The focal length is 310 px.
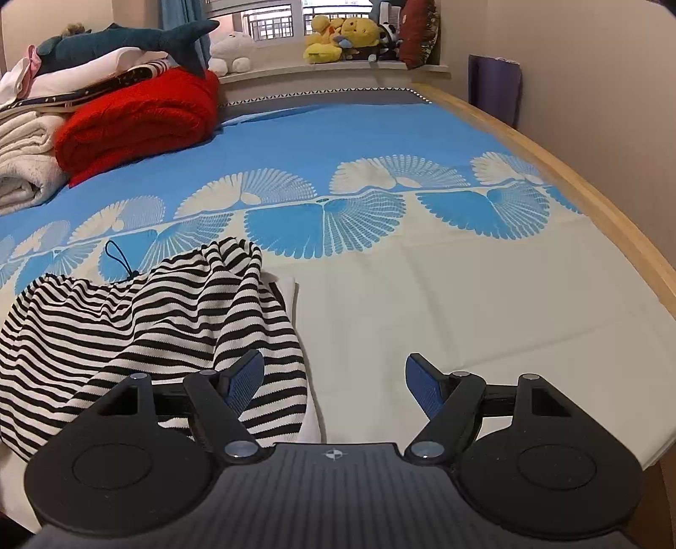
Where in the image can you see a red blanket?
[140,123]

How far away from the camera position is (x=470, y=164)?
610 mm

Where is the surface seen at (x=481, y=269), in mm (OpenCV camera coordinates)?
(191, -20, 385)

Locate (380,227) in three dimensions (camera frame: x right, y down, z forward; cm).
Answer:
(6.4, -8.3, 45.8)

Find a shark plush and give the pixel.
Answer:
(126, 40)

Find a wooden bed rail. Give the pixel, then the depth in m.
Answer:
(592, 202), 0.439 m

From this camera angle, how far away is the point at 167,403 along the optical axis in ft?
0.256

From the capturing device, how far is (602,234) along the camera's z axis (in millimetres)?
422

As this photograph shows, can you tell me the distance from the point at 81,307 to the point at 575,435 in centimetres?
47.3

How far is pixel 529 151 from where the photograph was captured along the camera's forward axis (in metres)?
0.595

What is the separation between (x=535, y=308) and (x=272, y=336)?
0.306 meters

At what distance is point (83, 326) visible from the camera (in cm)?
29.5

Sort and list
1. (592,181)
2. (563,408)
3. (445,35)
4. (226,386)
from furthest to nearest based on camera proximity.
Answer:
(445,35)
(592,181)
(226,386)
(563,408)

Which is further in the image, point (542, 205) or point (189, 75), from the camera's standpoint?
point (189, 75)

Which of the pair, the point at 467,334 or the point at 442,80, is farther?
the point at 442,80

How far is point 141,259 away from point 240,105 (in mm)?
987

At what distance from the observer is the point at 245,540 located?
3.4 cm

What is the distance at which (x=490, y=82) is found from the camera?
3.138 ft

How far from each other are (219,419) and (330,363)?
9.40 inches

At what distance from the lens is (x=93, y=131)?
66.7cm
